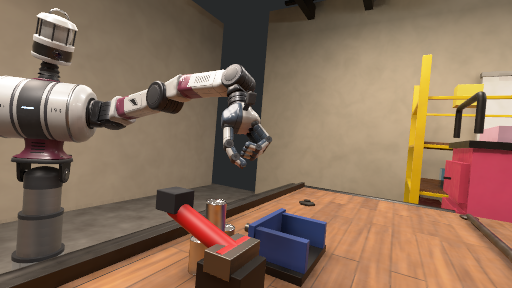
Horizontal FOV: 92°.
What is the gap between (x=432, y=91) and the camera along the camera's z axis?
13.623ft

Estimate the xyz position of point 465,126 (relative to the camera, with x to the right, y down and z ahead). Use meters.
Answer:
(3.298, -0.275, 3.934)

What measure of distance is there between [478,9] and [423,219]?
435.0 cm

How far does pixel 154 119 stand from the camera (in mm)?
4880

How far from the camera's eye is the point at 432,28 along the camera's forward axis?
4171 mm

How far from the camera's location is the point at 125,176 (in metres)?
4.45

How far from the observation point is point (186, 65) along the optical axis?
548.6 centimetres

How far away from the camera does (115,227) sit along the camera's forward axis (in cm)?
323.9

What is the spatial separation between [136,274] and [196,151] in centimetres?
545.7

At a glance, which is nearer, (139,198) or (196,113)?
(139,198)

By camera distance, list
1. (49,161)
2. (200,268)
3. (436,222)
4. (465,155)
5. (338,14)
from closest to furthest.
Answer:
(200,268)
(49,161)
(436,222)
(465,155)
(338,14)

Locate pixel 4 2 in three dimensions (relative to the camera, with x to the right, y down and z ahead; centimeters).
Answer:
(-296.1, -166.6, 294.2)

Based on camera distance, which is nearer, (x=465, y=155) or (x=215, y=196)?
(x=465, y=155)

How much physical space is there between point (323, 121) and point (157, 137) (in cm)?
333.4

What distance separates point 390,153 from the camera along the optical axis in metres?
4.43

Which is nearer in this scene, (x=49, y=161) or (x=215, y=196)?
(x=49, y=161)

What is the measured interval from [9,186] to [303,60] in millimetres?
5136

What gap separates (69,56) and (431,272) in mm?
1491

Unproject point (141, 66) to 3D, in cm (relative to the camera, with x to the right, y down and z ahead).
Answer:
(-208.3, -141.0, 454.6)

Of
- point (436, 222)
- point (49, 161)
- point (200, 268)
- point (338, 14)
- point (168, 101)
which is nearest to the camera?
point (200, 268)

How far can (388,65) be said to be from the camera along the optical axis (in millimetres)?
4478

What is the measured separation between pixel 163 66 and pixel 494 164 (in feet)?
16.54

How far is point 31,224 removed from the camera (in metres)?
0.94
